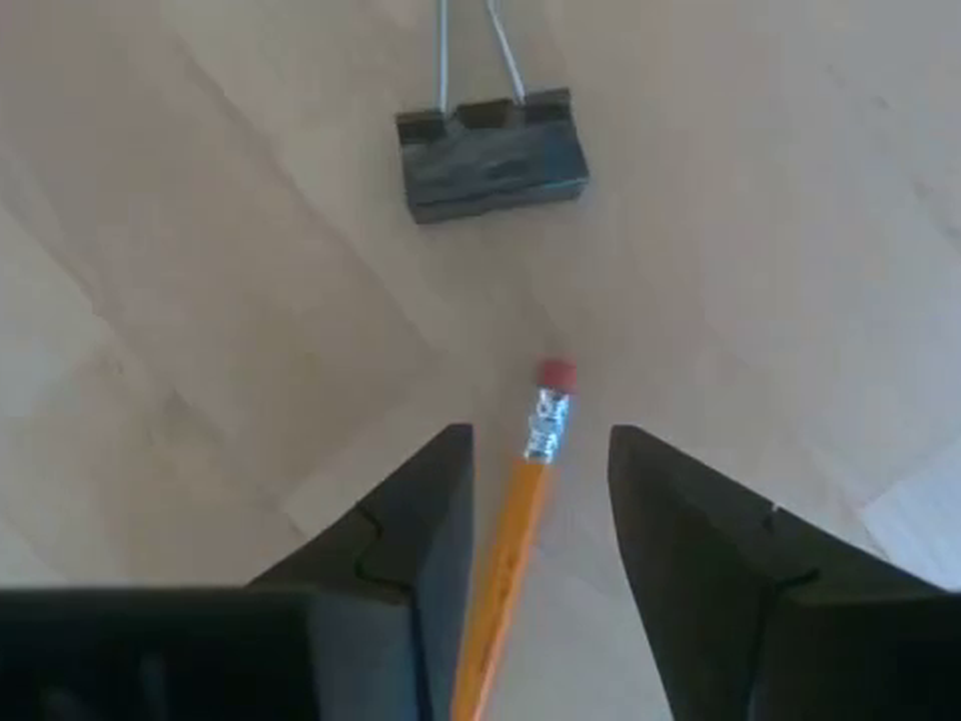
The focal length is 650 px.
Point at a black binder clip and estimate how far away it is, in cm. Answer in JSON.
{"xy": [493, 161], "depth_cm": 12.4}
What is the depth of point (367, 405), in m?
0.138
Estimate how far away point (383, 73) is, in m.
0.129
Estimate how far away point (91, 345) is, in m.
0.135
